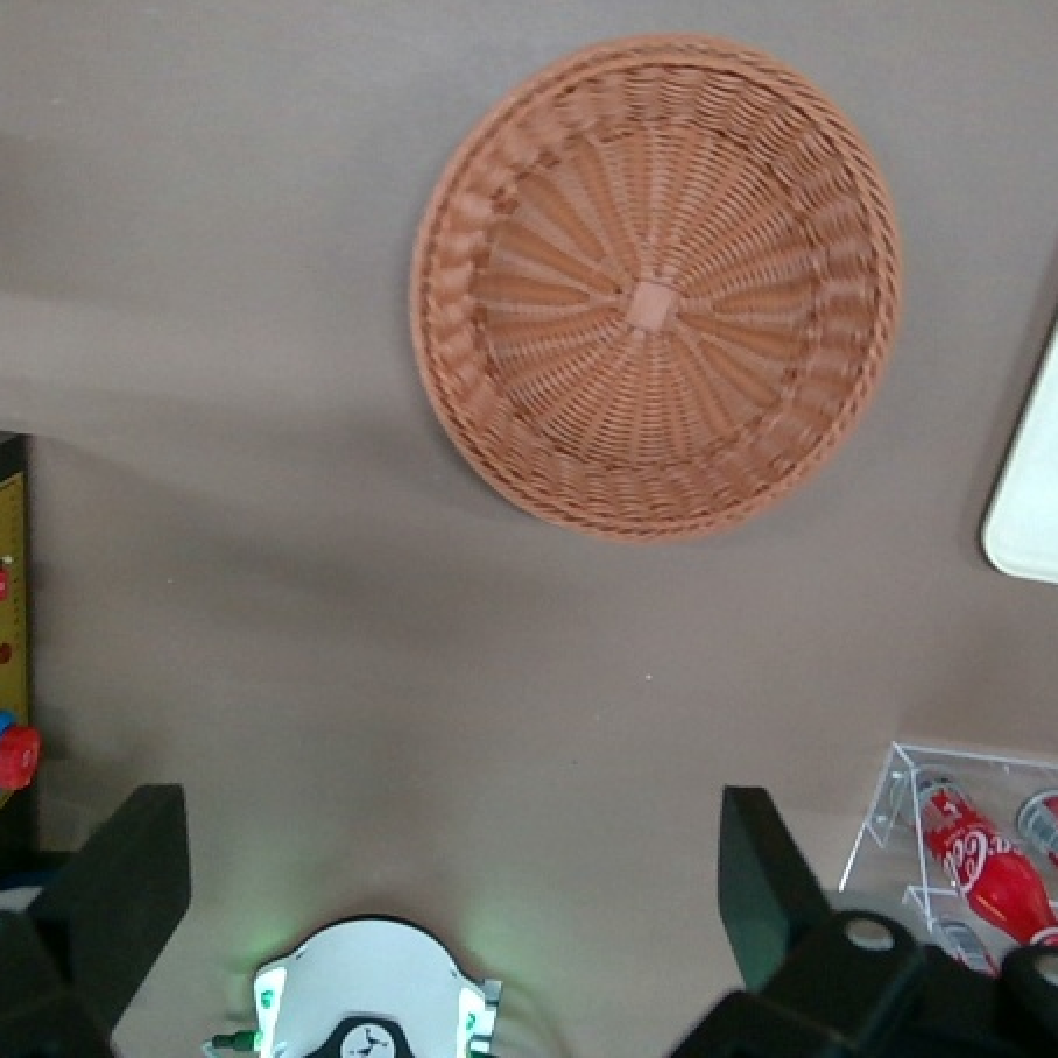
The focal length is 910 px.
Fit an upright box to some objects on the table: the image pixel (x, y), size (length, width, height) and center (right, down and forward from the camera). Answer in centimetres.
round wicker basket: [656, 287], [28.3, 28.3, 5.6], [7.6, -14.0, 55.8] cm

